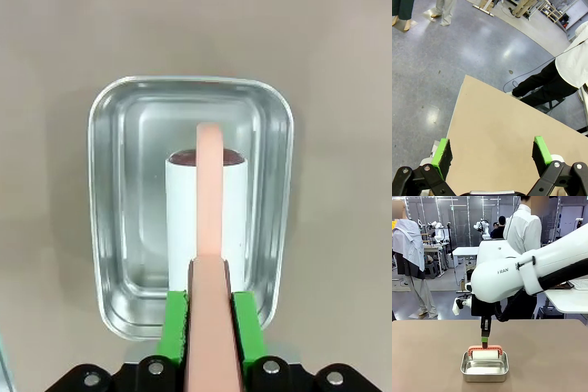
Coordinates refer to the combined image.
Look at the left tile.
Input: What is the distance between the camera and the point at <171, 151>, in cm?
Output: 30.5 cm.
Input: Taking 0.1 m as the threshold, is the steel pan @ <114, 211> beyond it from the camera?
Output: Yes.
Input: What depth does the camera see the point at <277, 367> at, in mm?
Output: 102 mm.
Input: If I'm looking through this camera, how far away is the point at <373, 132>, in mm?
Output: 307 mm.
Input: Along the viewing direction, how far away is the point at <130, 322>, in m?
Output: 0.290 m.
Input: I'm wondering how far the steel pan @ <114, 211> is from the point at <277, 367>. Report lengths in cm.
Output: 22.5 cm.
